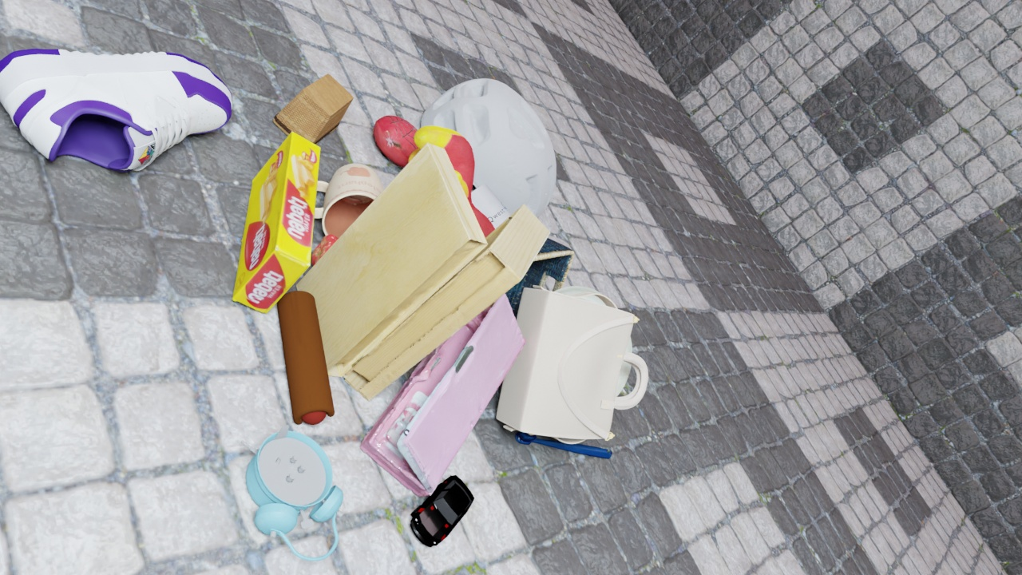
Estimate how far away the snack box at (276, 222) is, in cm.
80.8
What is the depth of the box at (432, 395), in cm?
80.7
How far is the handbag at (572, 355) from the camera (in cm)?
94.7
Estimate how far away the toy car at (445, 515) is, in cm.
76.7
